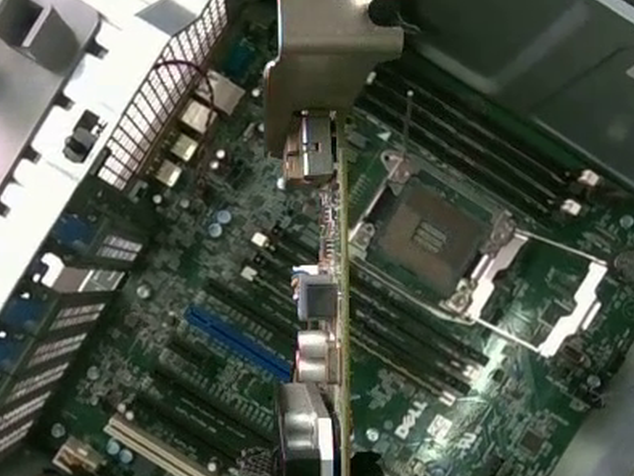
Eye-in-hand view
Input: Could you estimate how far the surface at 263,295 is from the camera?
Output: 0.382 m.
Input: How far into the scene is the surface at 478,156, counting from the camera?
Output: 0.398 m.
Input: What depth does the camera see the surface at 539,160 at?
Output: 0.400 m.
Input: Where along the depth axis is the surface at 140,26, counting from the camera?
Output: 0.240 m.
Input: distance from camera to the surface at 126,214?
Output: 0.332 m.
Input: Please verify whether the lens is less than 0.18 m from the surface at 41,200. True or false?
Output: False.
Input: Using depth, how far is the surface at 126,214 from the surface at 263,295?
Output: 0.097 m.
